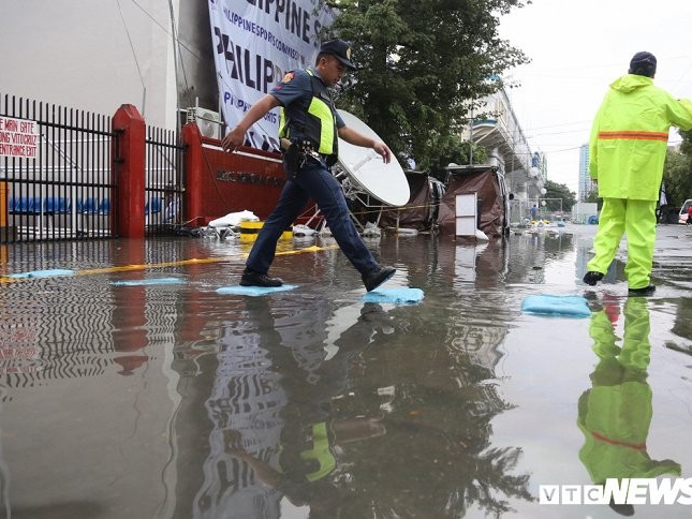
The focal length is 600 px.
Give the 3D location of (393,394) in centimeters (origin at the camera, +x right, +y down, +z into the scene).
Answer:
(17, 47, 210)

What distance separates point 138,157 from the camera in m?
10.9

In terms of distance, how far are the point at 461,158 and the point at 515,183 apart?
118 feet

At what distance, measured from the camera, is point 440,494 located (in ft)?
4.65

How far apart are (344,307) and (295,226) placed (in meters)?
10.4

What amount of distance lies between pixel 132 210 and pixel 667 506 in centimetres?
1059

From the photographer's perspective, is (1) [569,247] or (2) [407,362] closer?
(2) [407,362]

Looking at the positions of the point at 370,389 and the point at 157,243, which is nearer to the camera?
the point at 370,389

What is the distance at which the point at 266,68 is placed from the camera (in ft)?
51.8

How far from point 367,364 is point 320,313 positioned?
45.0 inches

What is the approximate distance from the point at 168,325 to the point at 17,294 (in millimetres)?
1559

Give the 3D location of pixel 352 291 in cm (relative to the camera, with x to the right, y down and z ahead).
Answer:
(5, 24, 454)

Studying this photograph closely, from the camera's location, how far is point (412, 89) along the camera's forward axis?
16.1 metres

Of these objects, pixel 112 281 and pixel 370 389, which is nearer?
pixel 370 389

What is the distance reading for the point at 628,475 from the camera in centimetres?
152

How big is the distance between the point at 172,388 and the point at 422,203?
15.6 m

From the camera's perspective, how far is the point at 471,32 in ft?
55.1

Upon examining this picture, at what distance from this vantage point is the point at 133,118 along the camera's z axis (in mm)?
10753

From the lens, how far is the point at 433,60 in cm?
1624

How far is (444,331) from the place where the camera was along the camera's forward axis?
3098 mm

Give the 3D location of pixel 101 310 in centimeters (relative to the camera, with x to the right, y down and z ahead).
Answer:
(-145, 30, 355)

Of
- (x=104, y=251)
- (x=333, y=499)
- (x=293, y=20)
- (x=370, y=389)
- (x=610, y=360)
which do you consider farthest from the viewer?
(x=293, y=20)

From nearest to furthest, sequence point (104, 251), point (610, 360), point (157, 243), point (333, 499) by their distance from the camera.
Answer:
point (333, 499), point (610, 360), point (104, 251), point (157, 243)
